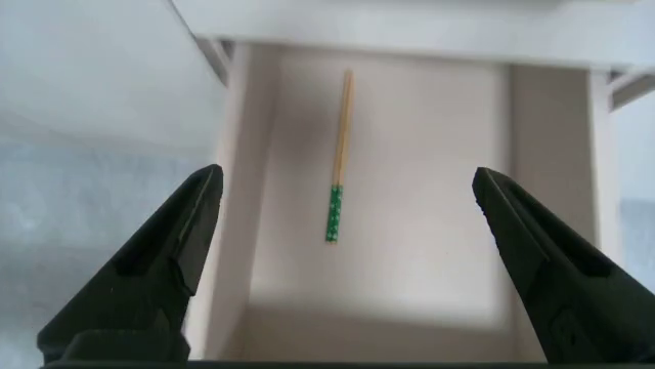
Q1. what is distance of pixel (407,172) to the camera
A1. 45.7 cm

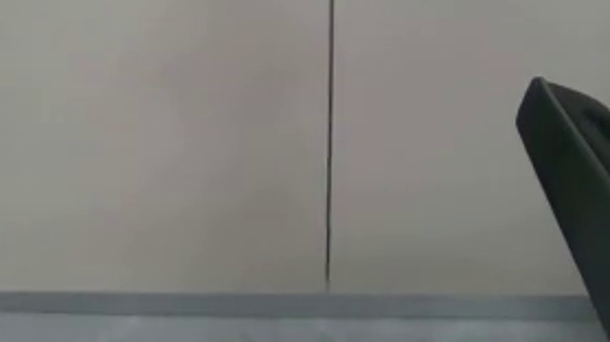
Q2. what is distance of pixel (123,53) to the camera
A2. 58.5 cm

